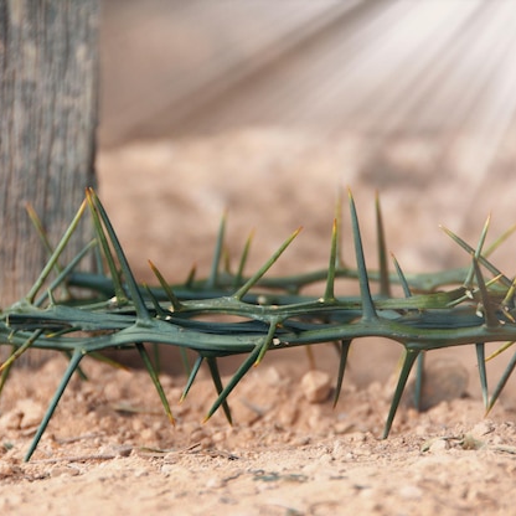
Which lies at the greater depth: the scattered stone @ x=440, y=382 or the long sharp thorn @ x=122, y=261?
Answer:
the scattered stone
How about the scattered stone @ x=440, y=382, does it exceed 0.4 inches across? Reply YES or NO.
Answer:
YES
Let me know the length of the long sharp thorn @ x=122, y=261. (Unit: inches)
Answer:
1.7 inches
